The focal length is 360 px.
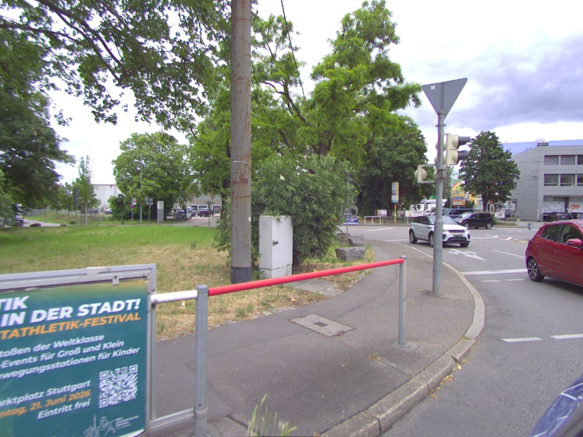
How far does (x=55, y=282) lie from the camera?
6.45 m

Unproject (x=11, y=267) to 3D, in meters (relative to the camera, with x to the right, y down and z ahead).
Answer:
(-6.86, 1.17, 8.69)

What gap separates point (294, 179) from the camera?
7949 millimetres

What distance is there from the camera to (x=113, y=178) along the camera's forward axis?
182 feet

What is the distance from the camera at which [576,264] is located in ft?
24.3

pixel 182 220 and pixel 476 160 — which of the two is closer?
pixel 476 160

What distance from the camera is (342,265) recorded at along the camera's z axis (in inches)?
374

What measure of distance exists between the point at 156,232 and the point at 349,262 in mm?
17445

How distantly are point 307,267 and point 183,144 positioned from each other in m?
55.3

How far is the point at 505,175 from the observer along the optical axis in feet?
148

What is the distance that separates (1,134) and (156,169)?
2730 cm

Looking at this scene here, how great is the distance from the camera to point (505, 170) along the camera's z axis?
45308mm

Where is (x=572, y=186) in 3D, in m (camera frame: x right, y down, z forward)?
(47.13, -5.08, 61.90)

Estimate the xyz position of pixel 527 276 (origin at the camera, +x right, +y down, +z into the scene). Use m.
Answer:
(5.98, 1.42, 9.37)

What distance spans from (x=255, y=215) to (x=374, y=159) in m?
40.0

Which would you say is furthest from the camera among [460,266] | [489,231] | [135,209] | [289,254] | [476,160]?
[135,209]

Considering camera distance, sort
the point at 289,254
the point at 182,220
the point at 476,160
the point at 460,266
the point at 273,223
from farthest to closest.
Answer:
the point at 182,220, the point at 476,160, the point at 460,266, the point at 289,254, the point at 273,223

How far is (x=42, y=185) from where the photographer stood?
24.5 metres

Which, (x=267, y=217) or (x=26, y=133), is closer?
(x=267, y=217)

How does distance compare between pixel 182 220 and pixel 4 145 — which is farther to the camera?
pixel 182 220

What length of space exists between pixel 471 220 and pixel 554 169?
3920 cm

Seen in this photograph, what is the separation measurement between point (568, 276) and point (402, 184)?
39.7m

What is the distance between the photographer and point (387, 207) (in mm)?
51659
